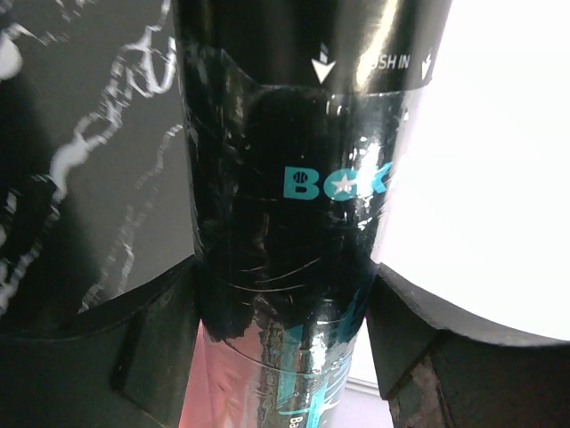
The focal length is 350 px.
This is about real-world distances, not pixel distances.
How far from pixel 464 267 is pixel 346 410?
681 mm

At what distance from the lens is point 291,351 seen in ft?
0.355

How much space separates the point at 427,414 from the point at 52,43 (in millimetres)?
138

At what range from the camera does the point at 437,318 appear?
80 mm

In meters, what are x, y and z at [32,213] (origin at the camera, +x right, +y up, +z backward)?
(-0.075, 0.001, -0.101)

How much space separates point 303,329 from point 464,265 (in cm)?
48.4

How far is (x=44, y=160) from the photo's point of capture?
0.336ft

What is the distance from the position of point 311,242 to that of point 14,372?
6.1 cm

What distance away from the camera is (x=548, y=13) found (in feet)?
1.144

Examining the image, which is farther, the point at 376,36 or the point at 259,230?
the point at 259,230

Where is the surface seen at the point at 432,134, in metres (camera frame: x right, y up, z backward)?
(0.182, 0.103, -0.431)

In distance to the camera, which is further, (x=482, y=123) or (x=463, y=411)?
(x=482, y=123)

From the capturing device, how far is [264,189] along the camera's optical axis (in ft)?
0.265

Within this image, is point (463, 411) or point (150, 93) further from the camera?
point (150, 93)

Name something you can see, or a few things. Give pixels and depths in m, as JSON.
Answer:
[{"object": "tube", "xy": [285, 178], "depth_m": 0.079}]

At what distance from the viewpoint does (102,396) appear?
65 millimetres

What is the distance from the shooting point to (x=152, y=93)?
14.6cm

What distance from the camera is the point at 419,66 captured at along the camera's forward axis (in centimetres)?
7.4
